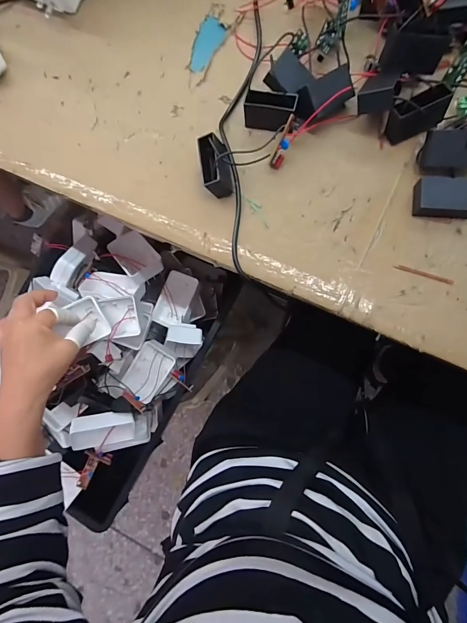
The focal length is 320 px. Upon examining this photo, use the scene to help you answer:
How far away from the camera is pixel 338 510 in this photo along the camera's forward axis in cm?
34.6

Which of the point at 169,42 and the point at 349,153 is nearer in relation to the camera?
the point at 349,153

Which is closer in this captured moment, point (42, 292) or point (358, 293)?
point (358, 293)

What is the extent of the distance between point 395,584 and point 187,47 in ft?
1.917

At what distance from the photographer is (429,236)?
0.956 feet

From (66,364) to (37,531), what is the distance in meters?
0.162

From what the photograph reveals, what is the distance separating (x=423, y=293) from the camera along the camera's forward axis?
0.935ft

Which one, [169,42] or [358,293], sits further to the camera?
[169,42]

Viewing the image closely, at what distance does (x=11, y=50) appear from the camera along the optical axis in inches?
14.61

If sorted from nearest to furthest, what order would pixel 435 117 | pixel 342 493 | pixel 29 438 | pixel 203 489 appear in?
pixel 435 117 → pixel 29 438 → pixel 342 493 → pixel 203 489

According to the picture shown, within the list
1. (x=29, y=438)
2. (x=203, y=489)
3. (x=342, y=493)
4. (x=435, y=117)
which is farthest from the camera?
(x=203, y=489)

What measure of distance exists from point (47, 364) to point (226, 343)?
2.435ft

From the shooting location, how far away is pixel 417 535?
0.378 m

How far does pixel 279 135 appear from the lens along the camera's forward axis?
0.292 meters

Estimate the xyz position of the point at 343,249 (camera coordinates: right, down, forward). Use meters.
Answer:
(0.101, -0.057, 0.298)

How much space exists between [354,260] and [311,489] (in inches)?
10.03

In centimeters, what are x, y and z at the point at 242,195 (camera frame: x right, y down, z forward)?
(0.9, -11.2, 31.4)

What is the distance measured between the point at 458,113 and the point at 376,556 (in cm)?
42.3

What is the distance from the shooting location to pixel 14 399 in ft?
1.080

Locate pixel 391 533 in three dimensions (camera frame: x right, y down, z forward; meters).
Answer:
(0.175, 0.245, 0.358)

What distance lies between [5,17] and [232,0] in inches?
10.34

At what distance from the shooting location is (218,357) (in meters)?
1.067

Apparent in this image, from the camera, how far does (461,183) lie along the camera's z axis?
0.913ft
